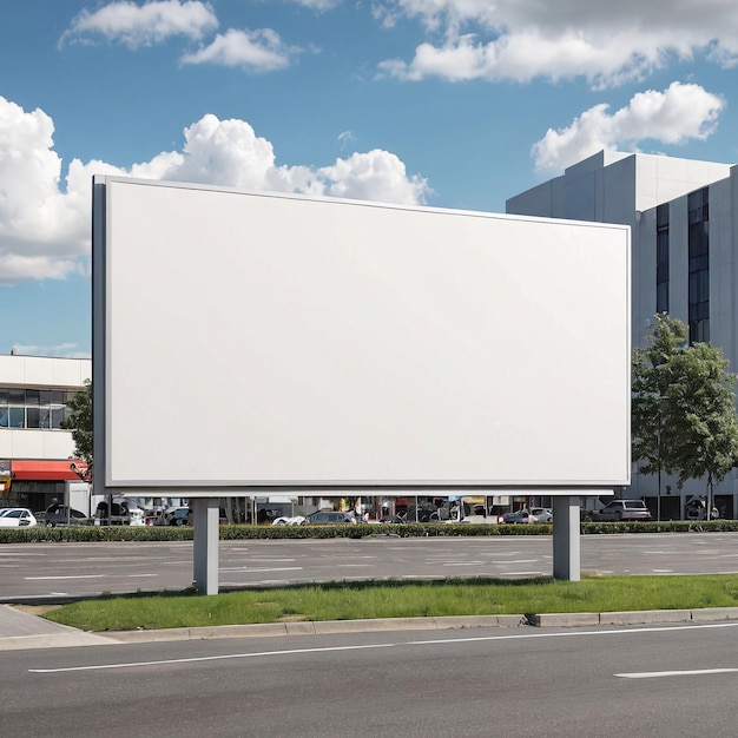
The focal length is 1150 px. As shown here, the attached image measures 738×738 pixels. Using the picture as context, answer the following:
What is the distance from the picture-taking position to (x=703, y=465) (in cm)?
5962

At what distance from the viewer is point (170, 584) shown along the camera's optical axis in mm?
23094

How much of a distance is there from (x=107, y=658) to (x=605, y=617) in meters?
7.16

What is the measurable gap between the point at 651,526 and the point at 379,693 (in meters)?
47.4

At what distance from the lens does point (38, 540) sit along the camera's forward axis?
42.0 metres

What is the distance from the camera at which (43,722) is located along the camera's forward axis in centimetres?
838

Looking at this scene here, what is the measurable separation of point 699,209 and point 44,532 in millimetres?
52235

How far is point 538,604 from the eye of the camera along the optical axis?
1661 centimetres

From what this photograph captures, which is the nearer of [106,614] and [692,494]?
[106,614]

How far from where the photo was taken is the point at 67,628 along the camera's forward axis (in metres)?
14.8

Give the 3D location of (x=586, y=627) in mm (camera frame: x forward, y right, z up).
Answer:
(15438, 2917, -3470)

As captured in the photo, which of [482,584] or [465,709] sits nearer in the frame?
[465,709]

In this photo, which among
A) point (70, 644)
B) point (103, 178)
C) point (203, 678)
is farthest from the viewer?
point (103, 178)

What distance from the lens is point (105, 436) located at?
1741cm

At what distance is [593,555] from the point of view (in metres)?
33.9

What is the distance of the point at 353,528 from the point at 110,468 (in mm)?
31679

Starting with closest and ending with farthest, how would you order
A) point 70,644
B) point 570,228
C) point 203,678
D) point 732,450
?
point 203,678 < point 70,644 < point 570,228 < point 732,450

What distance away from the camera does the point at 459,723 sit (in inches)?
326

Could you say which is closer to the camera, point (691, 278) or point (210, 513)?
point (210, 513)

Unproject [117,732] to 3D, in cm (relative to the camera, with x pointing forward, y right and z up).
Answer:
(796, -174, -252)

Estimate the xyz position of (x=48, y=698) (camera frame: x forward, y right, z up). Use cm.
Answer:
(942, -262, -270)

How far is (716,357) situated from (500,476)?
4438 centimetres

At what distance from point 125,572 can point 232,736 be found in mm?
19498
